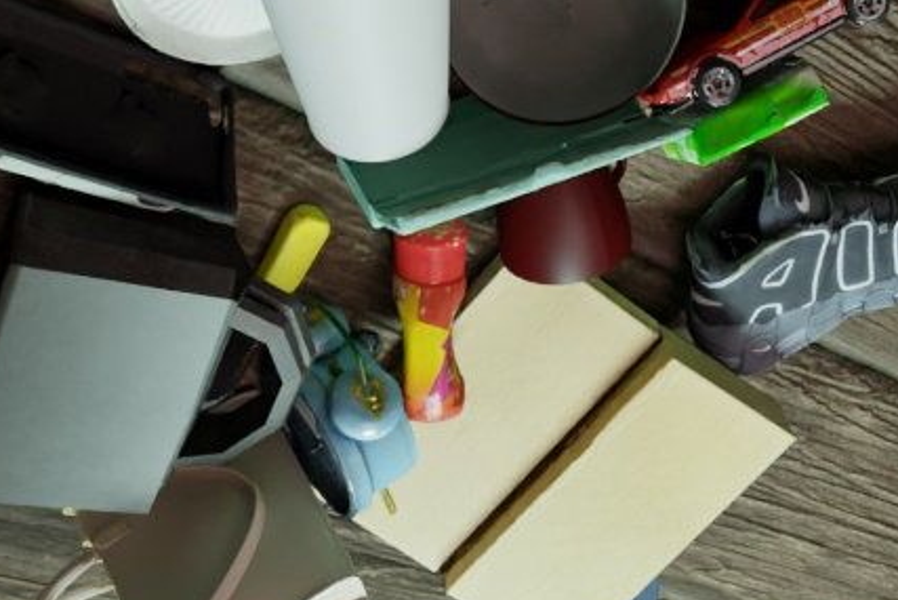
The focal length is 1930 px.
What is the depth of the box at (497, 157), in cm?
115.8
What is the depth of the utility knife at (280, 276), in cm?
123.4
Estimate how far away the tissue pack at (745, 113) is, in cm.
124.8
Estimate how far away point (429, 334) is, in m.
1.23
